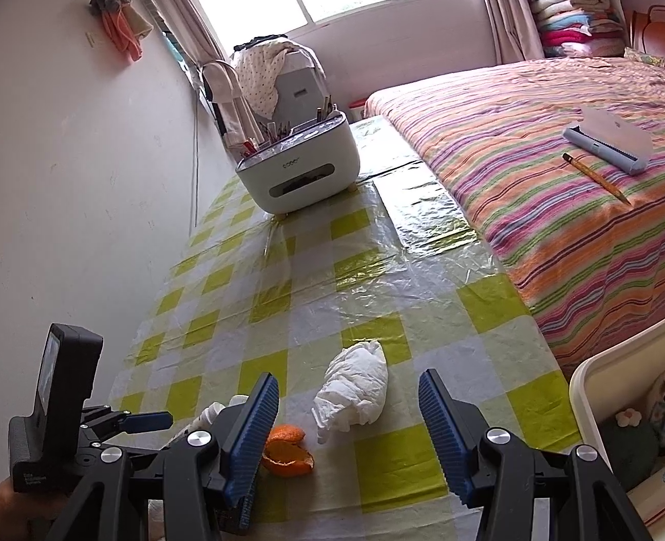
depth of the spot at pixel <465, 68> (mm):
2175
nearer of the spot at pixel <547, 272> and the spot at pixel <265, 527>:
spot at pixel <265, 527>
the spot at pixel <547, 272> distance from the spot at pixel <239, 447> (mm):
315
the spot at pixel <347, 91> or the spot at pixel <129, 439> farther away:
spot at pixel <347, 91>
